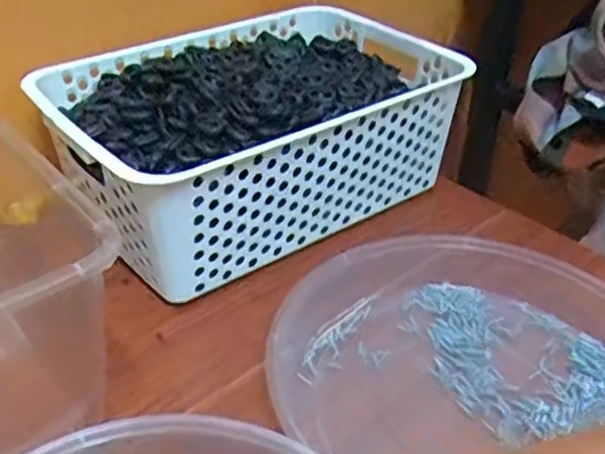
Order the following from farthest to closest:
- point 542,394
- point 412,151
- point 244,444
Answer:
point 412,151 → point 542,394 → point 244,444

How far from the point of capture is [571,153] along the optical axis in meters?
0.79

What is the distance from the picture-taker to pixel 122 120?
0.49m

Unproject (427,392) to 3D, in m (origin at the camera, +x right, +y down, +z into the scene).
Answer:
(0.075, 0.100, 0.421)

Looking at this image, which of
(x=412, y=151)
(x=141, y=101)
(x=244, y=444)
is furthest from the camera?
(x=412, y=151)

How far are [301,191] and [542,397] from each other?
0.21 metres

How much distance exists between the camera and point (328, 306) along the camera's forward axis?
47.4 cm

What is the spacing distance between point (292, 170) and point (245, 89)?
0.273 ft

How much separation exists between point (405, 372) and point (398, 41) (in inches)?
12.48

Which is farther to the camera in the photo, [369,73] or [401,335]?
[369,73]

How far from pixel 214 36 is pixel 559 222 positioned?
1.803 ft

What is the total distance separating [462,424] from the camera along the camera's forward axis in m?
0.40

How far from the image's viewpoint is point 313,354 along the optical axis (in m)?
0.44

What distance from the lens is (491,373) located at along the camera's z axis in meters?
0.43

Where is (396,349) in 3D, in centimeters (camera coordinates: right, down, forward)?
(6.0, 7.9, 44.8)

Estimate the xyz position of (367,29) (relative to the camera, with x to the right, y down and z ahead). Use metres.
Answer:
(0.061, -0.184, 0.642)

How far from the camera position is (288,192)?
481 millimetres

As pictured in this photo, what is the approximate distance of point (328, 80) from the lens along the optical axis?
54.3 cm

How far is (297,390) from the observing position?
415 mm

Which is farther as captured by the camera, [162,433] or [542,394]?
[542,394]

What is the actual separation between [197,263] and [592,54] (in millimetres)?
550

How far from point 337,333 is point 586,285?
16.5 centimetres

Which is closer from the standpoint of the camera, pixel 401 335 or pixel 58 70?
pixel 401 335
